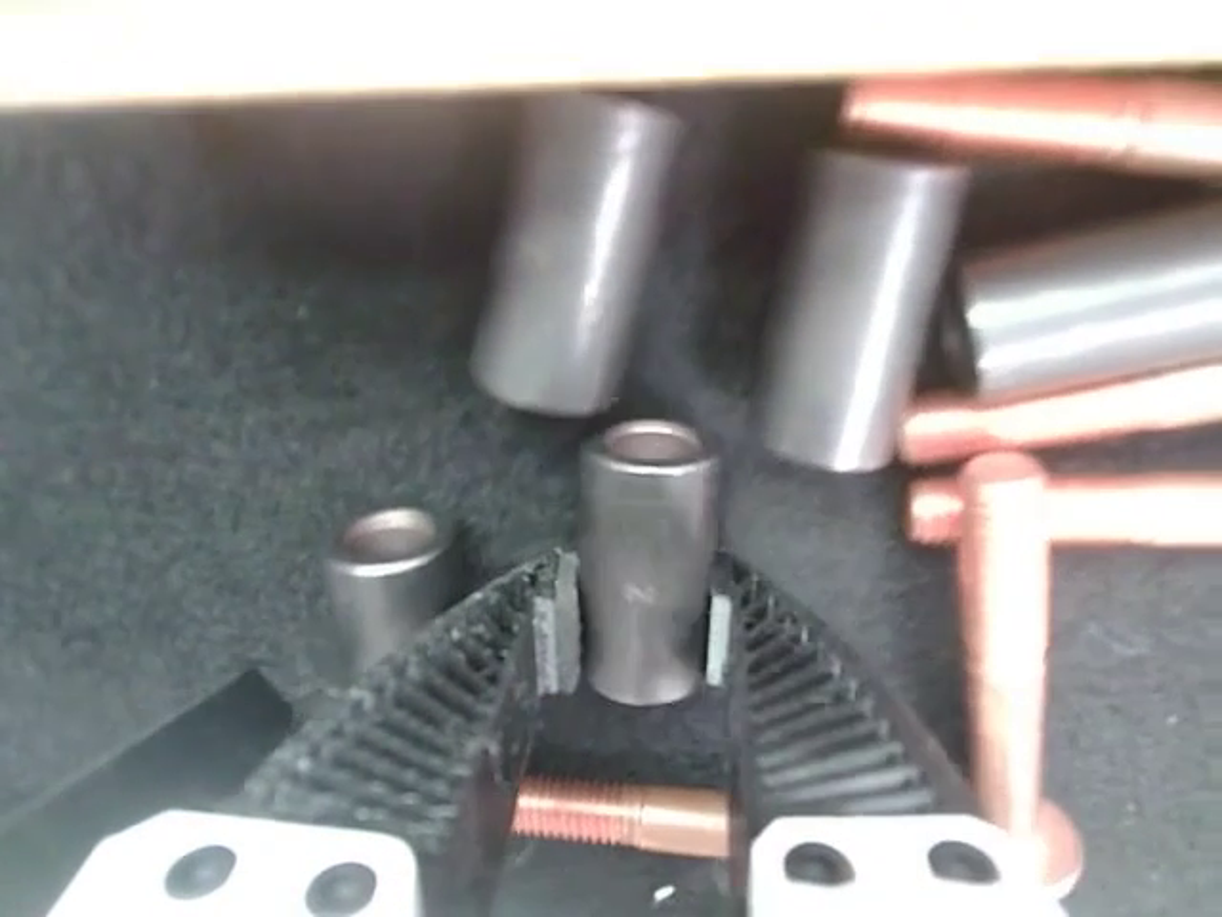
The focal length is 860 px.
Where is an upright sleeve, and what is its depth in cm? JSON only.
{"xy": [650, 516], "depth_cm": 11.0}
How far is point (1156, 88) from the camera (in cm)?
9.4
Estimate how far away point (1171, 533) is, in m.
0.114
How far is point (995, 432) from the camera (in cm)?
11.2
